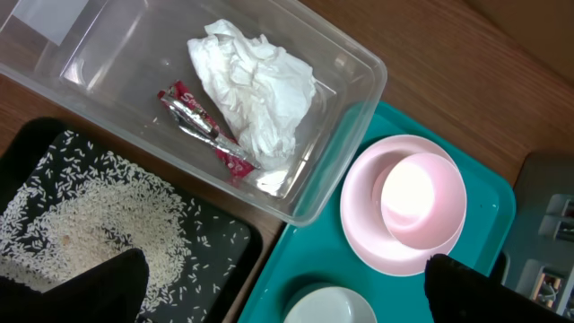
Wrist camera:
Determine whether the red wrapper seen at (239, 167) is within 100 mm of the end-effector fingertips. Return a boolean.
False

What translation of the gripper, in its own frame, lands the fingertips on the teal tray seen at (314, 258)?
Right 34 mm, then down 206 mm, then forward 213 mm

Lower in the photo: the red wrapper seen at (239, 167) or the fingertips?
The fingertips

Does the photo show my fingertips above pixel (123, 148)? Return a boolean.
False

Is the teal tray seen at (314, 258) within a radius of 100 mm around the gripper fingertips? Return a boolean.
False

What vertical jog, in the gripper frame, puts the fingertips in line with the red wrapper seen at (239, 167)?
Down 83 mm

